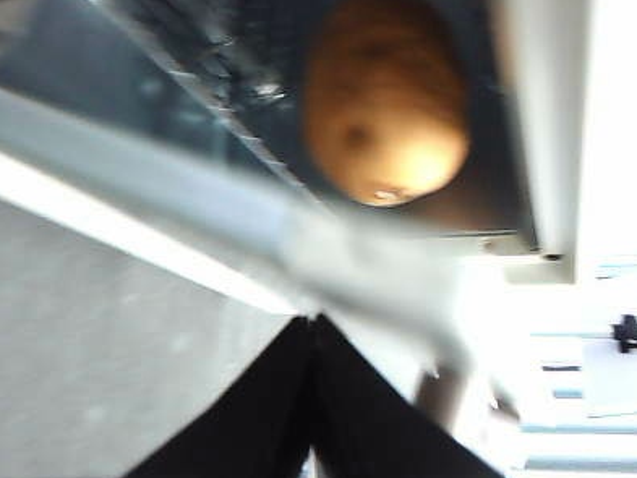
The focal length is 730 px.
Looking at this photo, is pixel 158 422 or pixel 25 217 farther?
pixel 158 422

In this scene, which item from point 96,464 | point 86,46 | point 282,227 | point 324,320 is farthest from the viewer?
point 96,464

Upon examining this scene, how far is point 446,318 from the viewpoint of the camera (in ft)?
0.460

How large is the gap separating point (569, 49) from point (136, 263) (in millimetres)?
256

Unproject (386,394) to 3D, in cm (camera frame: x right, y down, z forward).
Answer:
(0.9, 2.1, 10.0)

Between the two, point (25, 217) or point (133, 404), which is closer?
point (25, 217)

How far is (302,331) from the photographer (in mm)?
123

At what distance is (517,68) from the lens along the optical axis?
164 mm

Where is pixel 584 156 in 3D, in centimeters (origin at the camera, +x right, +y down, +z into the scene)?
(7.2, -2.2, 19.9)

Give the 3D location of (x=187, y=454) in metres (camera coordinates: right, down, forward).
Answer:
(-0.015, 0.025, 0.086)

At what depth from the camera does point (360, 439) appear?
0.088 metres

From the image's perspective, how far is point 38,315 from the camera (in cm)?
29.4

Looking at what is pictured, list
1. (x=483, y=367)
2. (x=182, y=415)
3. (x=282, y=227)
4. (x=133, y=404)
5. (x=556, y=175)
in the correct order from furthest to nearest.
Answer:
(x=182, y=415) → (x=133, y=404) → (x=556, y=175) → (x=282, y=227) → (x=483, y=367)

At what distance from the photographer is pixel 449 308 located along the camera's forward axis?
140mm

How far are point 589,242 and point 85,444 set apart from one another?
0.220 m

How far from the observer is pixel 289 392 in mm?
101

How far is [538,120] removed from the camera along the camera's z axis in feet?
0.603

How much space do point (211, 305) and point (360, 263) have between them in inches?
11.66

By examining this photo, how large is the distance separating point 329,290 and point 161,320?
246 millimetres

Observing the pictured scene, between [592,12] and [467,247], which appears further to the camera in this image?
[467,247]

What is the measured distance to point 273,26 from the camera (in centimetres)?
35.7

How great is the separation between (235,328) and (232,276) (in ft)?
0.376

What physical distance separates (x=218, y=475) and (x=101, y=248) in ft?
0.889
